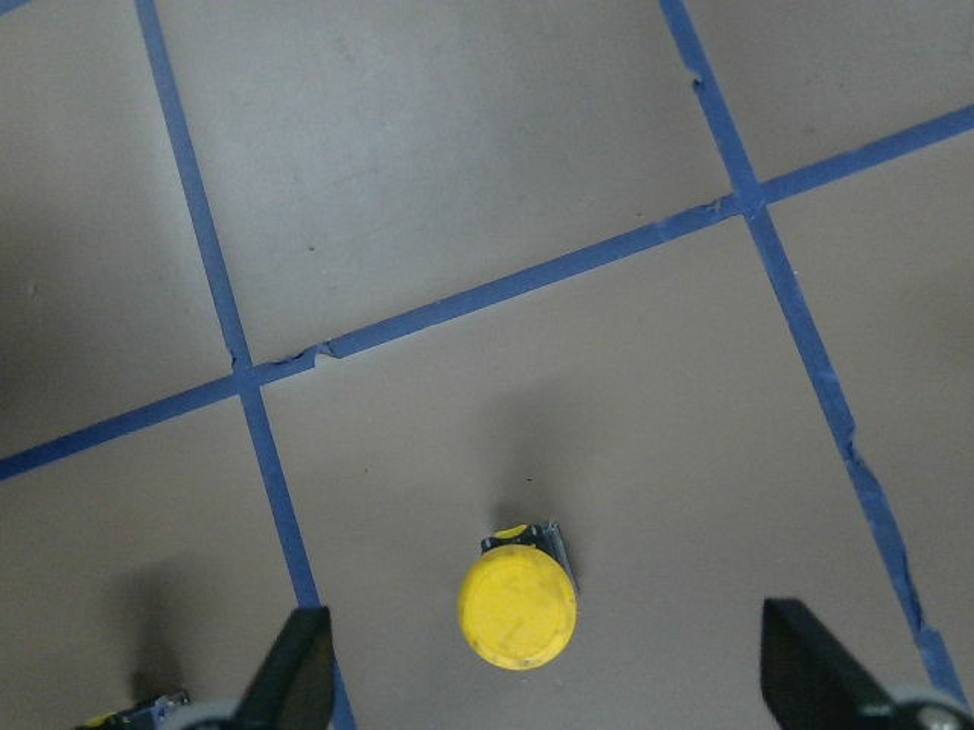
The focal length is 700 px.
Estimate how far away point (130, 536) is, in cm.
33.3
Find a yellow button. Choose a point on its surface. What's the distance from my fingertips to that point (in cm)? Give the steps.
Where the fingertips would meet: pixel (543, 624), depth ≈ 16.0 cm
Yellow button: pixel (515, 604), depth ≈ 22.7 cm
Ahead = object depth − fingertip depth = 22.7 − 16.0 = 6.7 cm
Right of the fingertips ≈ -0.5 cm
Down from the fingertips ≈ 1.9 cm
Straight-line distance = √(ahead² + right² + down²) = √(6.7² + (-0.5)² + 1.9²) = 7.0 cm
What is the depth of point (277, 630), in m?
0.32
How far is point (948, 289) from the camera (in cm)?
28.4
